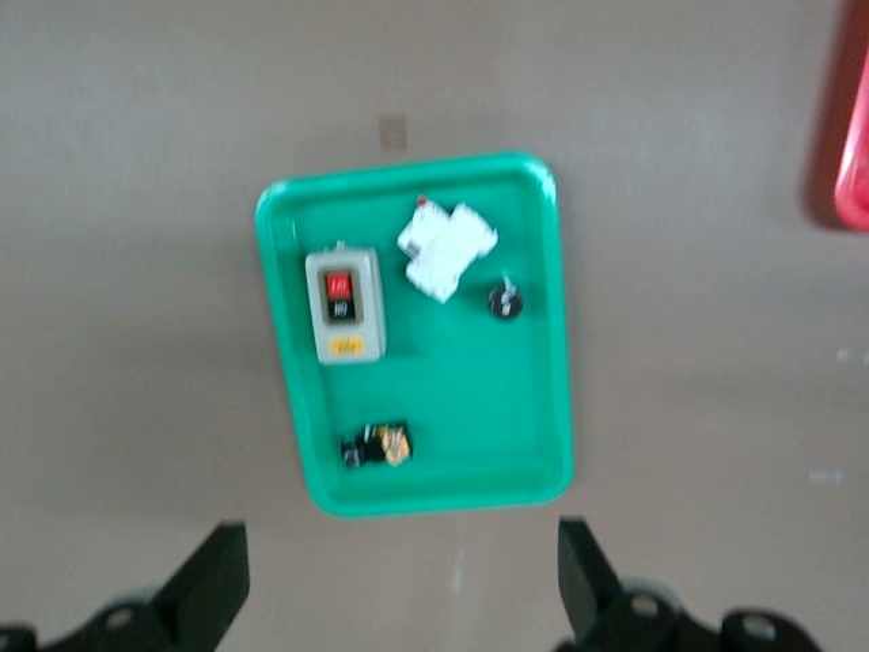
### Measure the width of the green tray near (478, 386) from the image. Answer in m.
0.259

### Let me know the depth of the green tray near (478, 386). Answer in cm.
51.1

